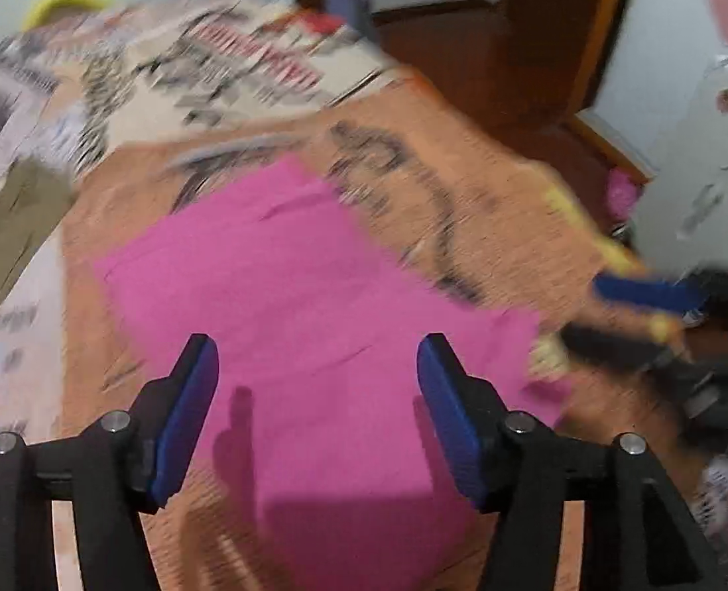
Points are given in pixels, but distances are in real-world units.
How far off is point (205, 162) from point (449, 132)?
244 millimetres

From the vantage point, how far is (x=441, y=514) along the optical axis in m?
0.16

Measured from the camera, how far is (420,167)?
13.99 inches

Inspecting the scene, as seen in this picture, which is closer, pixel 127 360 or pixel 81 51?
pixel 127 360

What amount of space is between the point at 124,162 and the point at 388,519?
13.20 inches

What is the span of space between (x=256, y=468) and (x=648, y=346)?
16.7 centimetres

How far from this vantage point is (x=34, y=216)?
1.049 feet

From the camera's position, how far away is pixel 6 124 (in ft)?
1.25

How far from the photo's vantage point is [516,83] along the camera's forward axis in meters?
1.45

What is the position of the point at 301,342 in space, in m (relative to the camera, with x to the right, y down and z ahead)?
(-0.033, 0.025, 0.213)

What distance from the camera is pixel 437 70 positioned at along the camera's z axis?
1.44 meters

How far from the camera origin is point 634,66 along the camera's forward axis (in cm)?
91.2

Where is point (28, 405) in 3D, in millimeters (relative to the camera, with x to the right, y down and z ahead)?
(-196, 76, 177)

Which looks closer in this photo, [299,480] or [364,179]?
[299,480]

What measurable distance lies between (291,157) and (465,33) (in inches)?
72.52

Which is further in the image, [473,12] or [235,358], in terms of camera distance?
[473,12]

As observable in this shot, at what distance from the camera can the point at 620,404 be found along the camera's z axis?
0.741 ft

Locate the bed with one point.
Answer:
[483, 182]
